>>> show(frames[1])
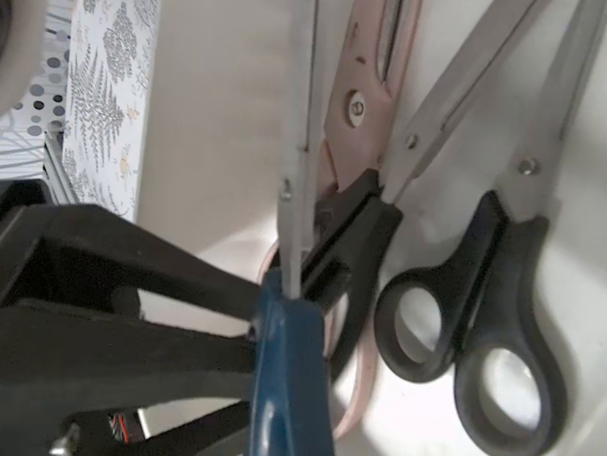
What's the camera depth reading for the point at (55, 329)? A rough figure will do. 11 centimetres.
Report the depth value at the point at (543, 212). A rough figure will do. 13 centimetres.
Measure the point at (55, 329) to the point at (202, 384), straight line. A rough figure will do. 3 centimetres.
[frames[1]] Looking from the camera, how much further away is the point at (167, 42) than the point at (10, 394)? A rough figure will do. 7 centimetres.
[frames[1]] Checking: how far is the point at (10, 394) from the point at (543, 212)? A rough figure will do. 13 centimetres.
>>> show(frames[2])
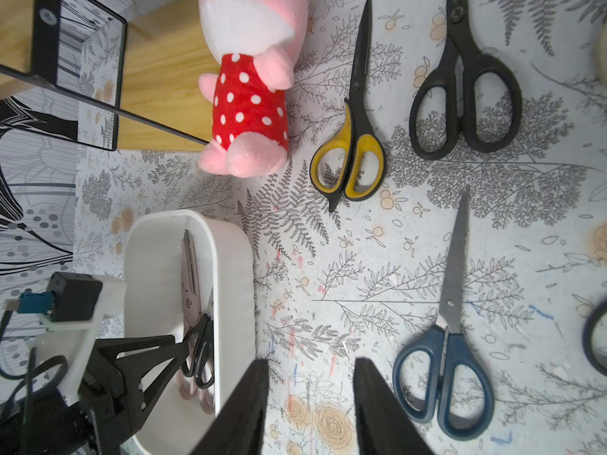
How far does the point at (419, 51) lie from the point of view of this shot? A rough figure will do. 21 centimetres.
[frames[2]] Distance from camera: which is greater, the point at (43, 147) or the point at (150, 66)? The point at (43, 147).
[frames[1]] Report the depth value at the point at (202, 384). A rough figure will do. 12 centimetres.
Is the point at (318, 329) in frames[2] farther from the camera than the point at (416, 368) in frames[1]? Yes.
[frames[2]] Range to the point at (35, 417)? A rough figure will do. 19 centimetres.
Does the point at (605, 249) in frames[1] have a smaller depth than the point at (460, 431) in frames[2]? Yes.
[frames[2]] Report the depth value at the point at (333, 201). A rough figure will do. 23 centimetres.
